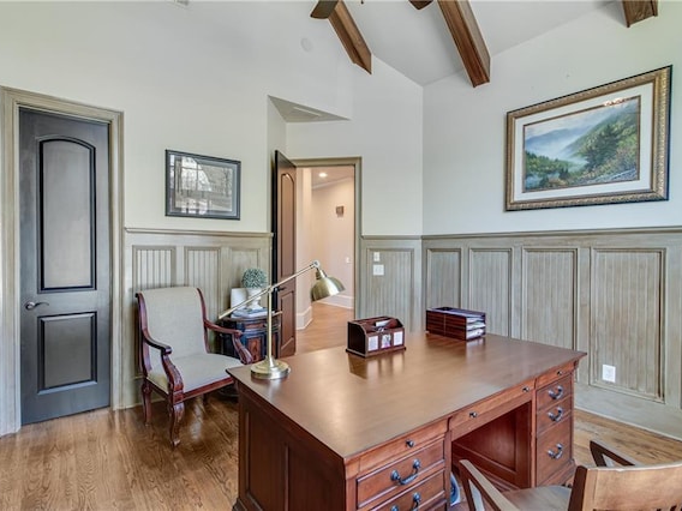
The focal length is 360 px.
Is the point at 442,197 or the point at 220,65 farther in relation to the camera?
the point at 442,197

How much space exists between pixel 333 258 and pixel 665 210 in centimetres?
620

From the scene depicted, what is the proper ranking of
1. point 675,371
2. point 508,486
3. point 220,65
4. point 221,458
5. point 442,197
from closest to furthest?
1. point 508,486
2. point 221,458
3. point 675,371
4. point 220,65
5. point 442,197

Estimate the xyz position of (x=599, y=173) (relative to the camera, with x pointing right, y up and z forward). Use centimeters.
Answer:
(203, 65, 290)

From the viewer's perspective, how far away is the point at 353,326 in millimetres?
1819

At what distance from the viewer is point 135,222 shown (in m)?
2.85

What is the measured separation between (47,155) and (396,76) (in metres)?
3.54

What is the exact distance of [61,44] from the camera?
8.29 feet

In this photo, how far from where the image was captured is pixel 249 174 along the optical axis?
3500 millimetres

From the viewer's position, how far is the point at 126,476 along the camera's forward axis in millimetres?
1966

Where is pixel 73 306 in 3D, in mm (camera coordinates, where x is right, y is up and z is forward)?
(-2054, -392, 2666)

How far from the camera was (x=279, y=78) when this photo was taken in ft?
12.0

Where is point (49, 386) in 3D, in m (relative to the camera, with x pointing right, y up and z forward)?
(-2.18, -0.98, 2.58)

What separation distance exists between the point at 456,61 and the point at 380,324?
320cm

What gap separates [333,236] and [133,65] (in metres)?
5.76

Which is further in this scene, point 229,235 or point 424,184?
point 424,184

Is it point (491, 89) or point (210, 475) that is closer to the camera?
point (210, 475)

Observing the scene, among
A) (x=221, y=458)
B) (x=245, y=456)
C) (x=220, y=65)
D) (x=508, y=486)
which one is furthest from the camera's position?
(x=220, y=65)

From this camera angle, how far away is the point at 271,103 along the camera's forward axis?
3.75m

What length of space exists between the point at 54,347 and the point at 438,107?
429 cm

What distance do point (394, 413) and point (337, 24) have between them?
4115mm

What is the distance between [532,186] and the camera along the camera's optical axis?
10.8ft

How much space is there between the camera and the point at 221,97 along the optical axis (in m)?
3.29
